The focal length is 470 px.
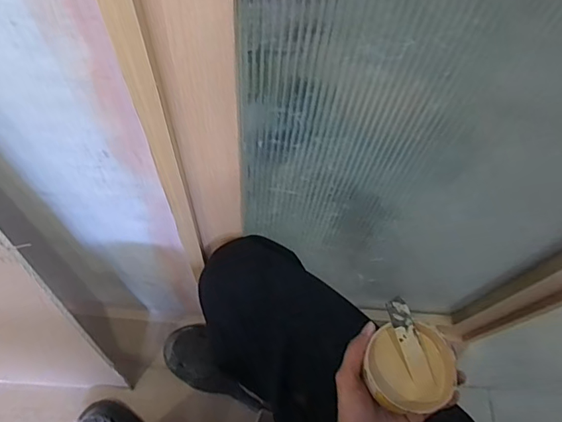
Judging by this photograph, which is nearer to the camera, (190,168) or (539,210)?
(190,168)

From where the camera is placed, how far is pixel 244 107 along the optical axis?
15.05 inches

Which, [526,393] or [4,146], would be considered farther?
[526,393]

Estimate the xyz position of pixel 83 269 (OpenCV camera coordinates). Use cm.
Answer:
(-32.1, 9.4, 75.0)

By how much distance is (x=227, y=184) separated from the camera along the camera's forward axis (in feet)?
1.486

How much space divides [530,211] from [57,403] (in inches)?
34.76

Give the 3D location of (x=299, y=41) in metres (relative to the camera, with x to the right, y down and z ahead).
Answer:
(0.012, -0.112, 0.316)

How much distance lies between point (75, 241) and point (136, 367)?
430 mm

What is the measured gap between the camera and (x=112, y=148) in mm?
413

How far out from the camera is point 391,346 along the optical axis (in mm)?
503

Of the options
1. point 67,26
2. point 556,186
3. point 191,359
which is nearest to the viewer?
point 67,26

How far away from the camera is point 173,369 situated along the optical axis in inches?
36.46

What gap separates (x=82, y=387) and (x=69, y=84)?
0.769 meters

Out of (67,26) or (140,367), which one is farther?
(140,367)

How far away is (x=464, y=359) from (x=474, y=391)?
2.66 inches

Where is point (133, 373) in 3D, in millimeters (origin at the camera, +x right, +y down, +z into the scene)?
(-302, 332, 950)

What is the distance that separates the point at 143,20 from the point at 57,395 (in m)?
0.866

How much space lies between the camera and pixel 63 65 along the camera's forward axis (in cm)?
31.7

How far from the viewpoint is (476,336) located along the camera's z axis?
103.5cm

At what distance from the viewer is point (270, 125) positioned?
39.9 cm

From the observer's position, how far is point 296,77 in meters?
0.349

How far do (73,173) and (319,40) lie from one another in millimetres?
281

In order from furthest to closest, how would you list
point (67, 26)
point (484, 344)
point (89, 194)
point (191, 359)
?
point (484, 344), point (191, 359), point (89, 194), point (67, 26)
